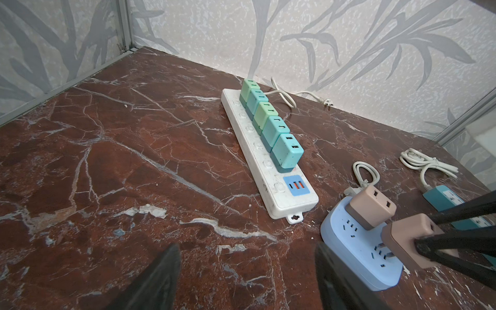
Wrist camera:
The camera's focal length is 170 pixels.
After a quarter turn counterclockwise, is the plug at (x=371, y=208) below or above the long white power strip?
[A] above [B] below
A
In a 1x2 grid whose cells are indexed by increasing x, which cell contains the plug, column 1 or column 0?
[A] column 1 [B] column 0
A
